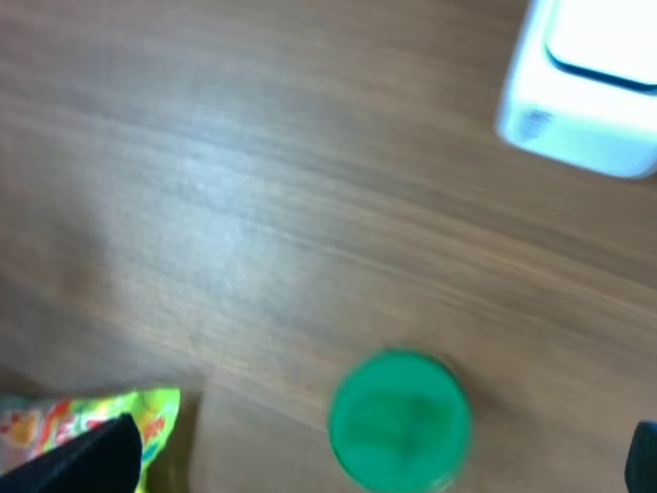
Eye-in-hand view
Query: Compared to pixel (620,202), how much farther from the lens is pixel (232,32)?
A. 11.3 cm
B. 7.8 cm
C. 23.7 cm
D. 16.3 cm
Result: B
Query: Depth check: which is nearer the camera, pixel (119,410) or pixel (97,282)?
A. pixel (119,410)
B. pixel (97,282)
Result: A
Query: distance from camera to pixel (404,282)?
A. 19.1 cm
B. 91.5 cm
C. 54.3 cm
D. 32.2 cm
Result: D
